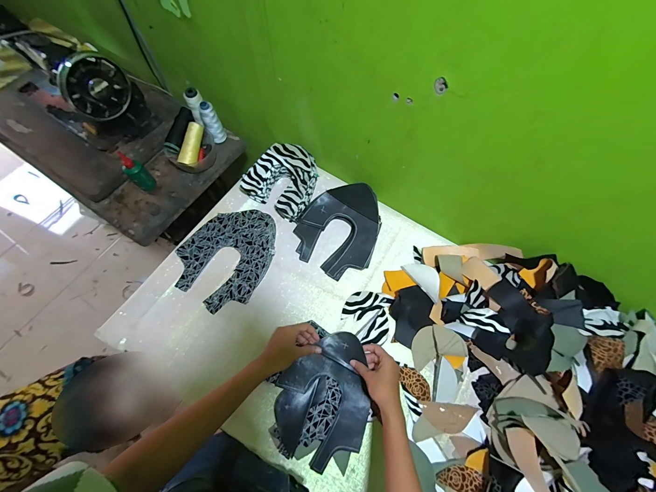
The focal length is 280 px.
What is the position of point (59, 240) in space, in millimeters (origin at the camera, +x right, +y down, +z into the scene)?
(-1333, -27, 1372)

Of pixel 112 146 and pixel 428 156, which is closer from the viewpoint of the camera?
pixel 428 156

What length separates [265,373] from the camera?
1.506ft

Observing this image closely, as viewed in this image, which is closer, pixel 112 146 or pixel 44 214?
pixel 112 146

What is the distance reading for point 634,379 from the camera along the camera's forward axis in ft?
1.415

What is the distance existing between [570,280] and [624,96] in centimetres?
33.7

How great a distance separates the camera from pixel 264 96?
26.49 inches

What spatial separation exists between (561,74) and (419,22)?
0.592 ft

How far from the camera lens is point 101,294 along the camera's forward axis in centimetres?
131.6

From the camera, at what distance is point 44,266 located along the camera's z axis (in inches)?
52.29

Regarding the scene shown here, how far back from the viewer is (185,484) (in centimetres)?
37.3

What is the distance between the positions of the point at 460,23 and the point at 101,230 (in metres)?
1.768

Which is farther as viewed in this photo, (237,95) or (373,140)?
(237,95)

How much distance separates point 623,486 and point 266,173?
861mm

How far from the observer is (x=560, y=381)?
1.589 feet

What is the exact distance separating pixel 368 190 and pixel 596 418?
1.925 ft

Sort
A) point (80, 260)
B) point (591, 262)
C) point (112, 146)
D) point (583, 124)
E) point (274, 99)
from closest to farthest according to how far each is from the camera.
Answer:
point (583, 124)
point (591, 262)
point (274, 99)
point (112, 146)
point (80, 260)

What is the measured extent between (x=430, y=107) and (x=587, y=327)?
481 mm

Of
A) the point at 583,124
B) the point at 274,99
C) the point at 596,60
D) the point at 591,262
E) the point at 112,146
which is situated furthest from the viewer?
the point at 112,146

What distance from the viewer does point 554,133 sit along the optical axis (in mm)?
360

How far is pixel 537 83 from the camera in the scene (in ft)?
1.102

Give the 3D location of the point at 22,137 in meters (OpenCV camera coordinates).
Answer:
(-0.806, -0.285, 0.731)

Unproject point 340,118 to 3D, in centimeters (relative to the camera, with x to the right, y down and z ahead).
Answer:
(2.6, -26.4, 57.5)
